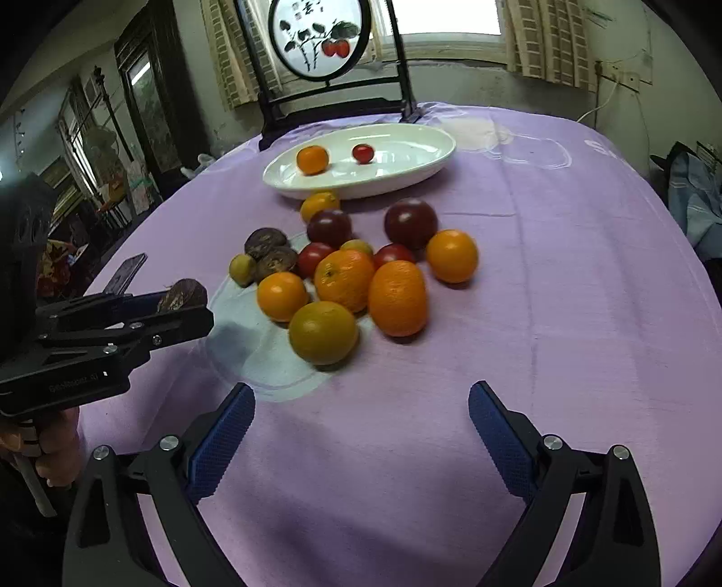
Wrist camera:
> Along the viewing direction, how far away is the surface at 451,188, in centimetres?
27.9 centimeters or so.
> Now find how far the surface at 223,193 is from the surface at 411,421. [centimetres]
Around 45.8 centimeters, point to point.
> How far off is the surface at 165,355 from whoever took this picture, in centimetres?
About 20.0 centimeters.
